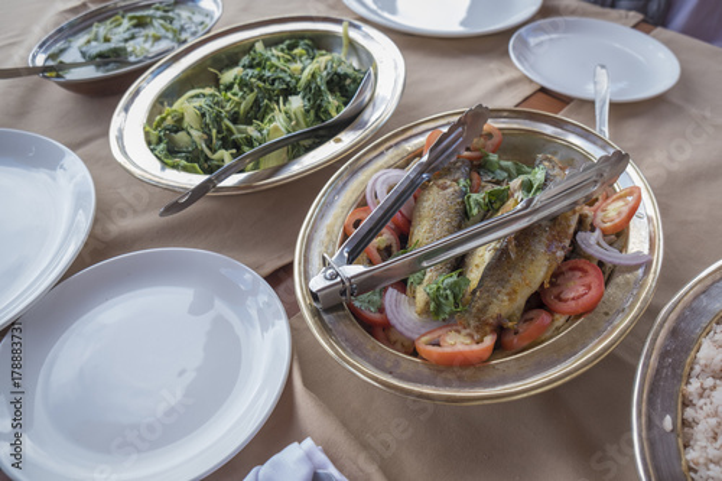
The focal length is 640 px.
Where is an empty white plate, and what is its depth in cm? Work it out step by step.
Position in the image: (588, 48)
Edges: (509, 45), (679, 72)
Span in the image = √((679 − 509)² + (72 − 45)²) = 172 px
True span ≈ 20.7 cm
Distance = focal length × true span ÷ span in the image = 640 × 20.7 ÷ 172 = 77.0 cm
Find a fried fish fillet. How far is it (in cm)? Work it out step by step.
Position in the image: (517, 266)
Edges: (475, 331), (563, 169)
Span in the image = √((563 − 475)² + (331 − 169)²) = 184 px
True span ≈ 14.1 cm
Distance = focal length × true span ÷ span in the image = 640 × 14.1 ÷ 184 = 49.0 cm
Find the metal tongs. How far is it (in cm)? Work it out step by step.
Position in the image: (465, 239)
Edges: (309, 282), (621, 152)
Span in the image = √((621 − 309)² + (282 − 152)²) = 338 px
True span ≈ 25.7 cm
Distance = focal length × true span ÷ span in the image = 640 × 25.7 ÷ 338 = 48.7 cm
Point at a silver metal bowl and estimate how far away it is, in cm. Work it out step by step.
Position in the image: (497, 369)
Edges: (298, 288), (659, 256)
Span in the image = √((659 − 298)² + (288 − 256)²) = 362 px
True span ≈ 27.0 cm
Distance = focal length × true span ÷ span in the image = 640 × 27.0 ÷ 362 = 47.7 cm
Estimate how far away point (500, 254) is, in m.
0.496
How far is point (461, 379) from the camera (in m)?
0.450
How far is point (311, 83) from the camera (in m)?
0.735
